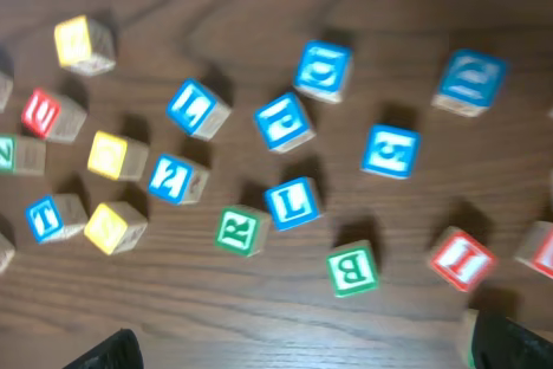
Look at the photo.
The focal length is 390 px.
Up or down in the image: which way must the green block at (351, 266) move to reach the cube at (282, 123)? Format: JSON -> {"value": "up"}
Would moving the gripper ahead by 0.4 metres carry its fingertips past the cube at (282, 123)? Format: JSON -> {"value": true}
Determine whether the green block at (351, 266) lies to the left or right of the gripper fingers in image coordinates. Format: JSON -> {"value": "right"}
